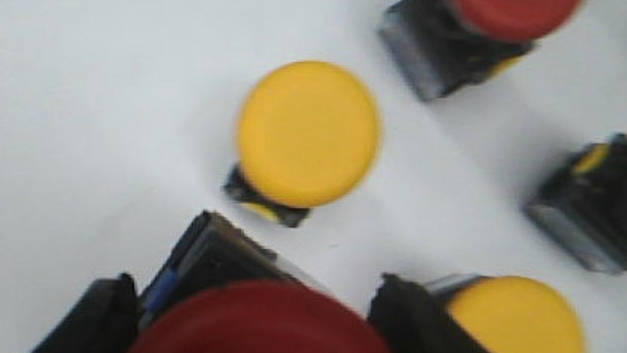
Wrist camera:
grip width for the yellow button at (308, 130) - 37 mm
